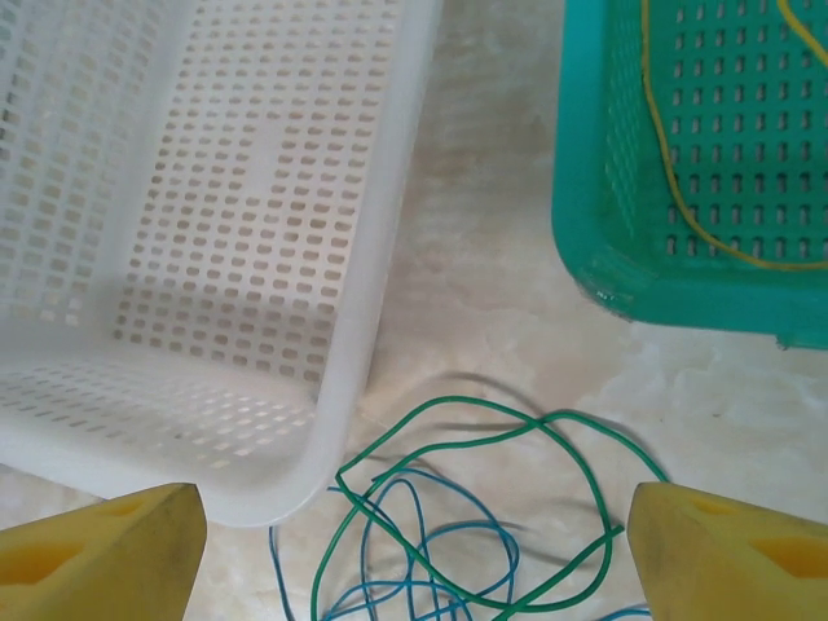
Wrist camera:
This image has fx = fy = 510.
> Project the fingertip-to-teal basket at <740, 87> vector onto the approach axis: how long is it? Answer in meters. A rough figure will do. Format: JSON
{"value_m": 0.20}
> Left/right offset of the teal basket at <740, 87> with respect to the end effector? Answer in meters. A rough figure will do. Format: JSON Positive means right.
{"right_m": 0.16}
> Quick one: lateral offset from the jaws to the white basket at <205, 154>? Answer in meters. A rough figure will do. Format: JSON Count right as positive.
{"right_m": -0.13}
